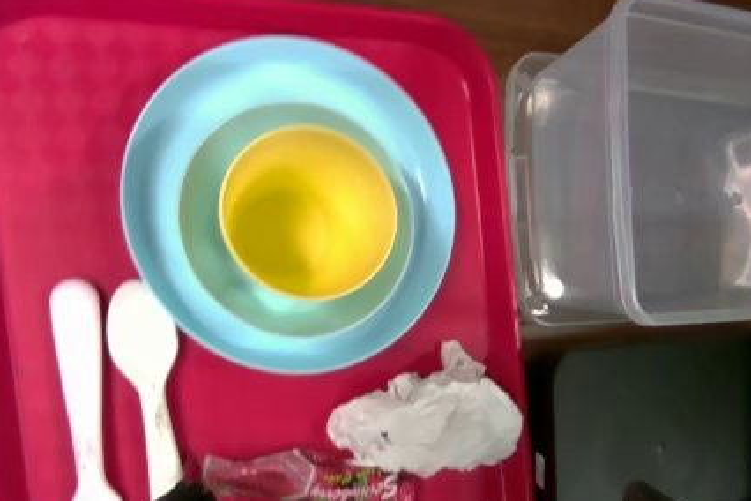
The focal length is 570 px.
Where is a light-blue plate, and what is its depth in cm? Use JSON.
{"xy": [268, 69], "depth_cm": 31.6}
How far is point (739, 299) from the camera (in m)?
0.480
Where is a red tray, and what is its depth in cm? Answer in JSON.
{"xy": [50, 59], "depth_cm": 28.9}
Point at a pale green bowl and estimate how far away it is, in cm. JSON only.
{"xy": [288, 316], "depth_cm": 32.4}
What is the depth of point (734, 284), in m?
0.485
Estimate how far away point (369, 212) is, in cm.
28.6
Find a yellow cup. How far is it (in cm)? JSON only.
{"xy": [307, 201], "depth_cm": 32.5}
